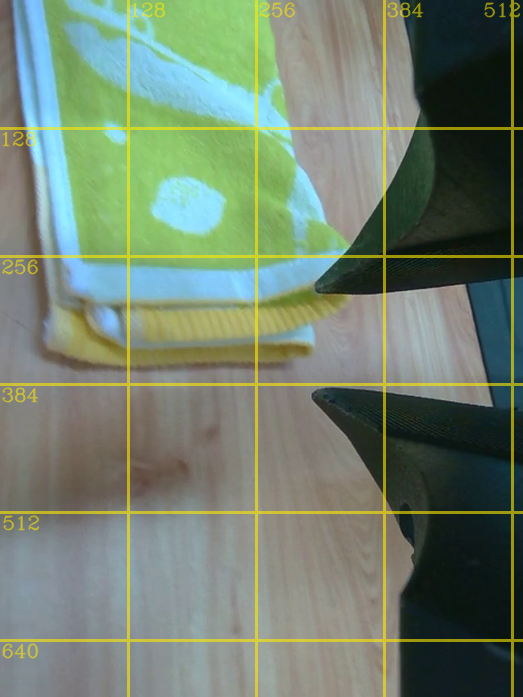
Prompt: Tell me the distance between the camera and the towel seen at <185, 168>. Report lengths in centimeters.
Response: 19.5 cm

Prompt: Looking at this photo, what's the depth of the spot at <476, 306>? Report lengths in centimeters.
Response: 36.6 cm

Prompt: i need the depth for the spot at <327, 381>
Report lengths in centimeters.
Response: 23.6 cm

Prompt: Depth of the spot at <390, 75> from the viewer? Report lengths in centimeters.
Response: 38.4 cm

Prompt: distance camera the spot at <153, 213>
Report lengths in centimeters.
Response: 17.8 cm

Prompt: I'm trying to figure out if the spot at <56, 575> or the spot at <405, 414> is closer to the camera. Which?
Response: The spot at <405, 414>

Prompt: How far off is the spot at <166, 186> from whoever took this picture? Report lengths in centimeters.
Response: 18.7 cm

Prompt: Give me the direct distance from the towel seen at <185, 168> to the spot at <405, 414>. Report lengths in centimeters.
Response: 15.4 cm

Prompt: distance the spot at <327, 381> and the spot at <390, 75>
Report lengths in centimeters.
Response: 31.6 cm

